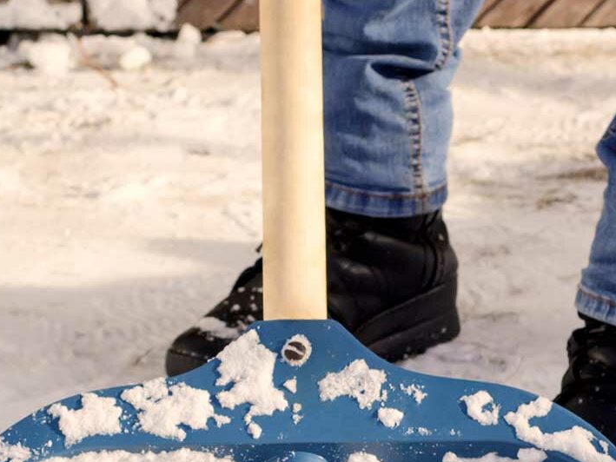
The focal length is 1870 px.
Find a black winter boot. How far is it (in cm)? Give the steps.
Position in the image: (359, 290)
Edges: (172, 342), (456, 265)
Size in pixels = sqrt((456 - 172)^2 + (342 - 265)^2) = 294 px
True size: about 31.2 cm
Depth = focal length * true size / size in pixels = 1870 * 31.2 / 294 = 198.4 cm
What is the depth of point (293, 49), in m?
1.52
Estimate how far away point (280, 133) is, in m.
1.53
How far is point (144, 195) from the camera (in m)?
2.62
